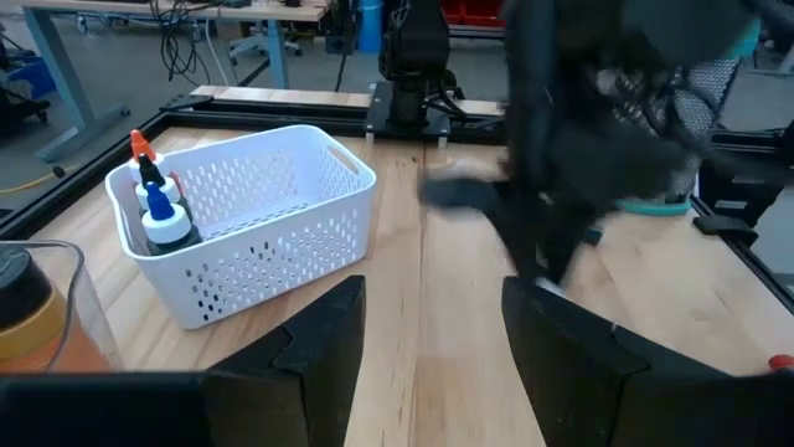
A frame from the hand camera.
the blue-capped bottle at pixel (171, 231) len	44 mm
the blue-capped bottle at pixel (171, 231) depth	265 mm
